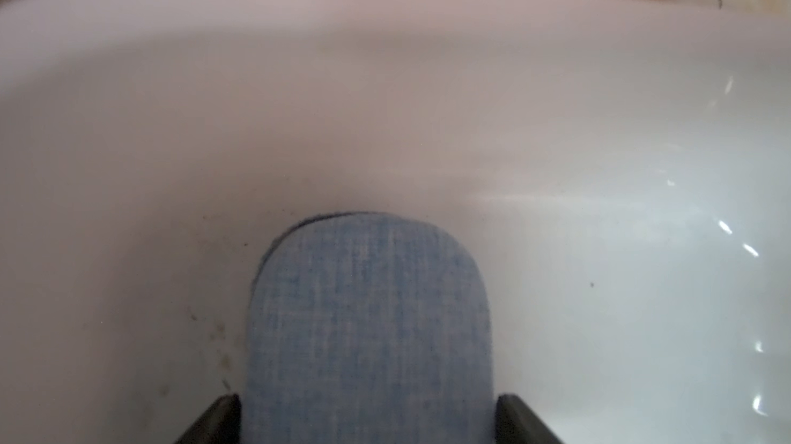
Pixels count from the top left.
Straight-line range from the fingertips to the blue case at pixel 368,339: 1 inch.
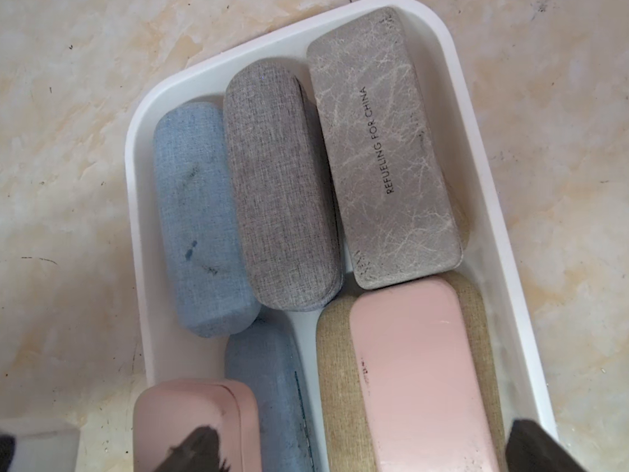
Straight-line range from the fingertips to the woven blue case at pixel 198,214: 9 inches.
